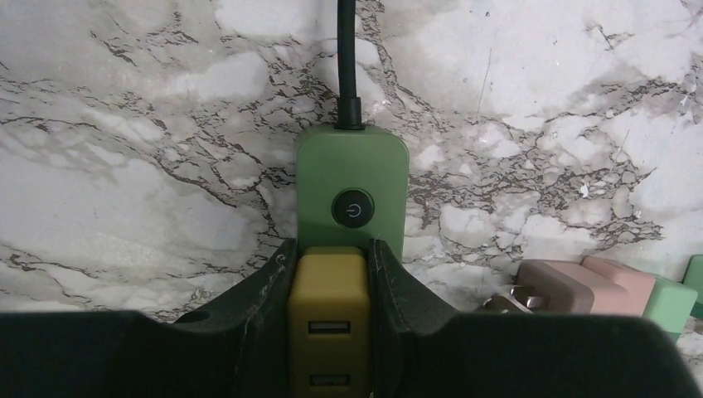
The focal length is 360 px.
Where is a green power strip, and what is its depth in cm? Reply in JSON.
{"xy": [352, 163], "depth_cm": 14.6}
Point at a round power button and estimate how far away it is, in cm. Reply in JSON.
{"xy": [352, 206], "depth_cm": 14.7}
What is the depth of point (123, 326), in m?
0.033
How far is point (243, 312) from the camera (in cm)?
7.6
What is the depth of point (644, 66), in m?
0.208
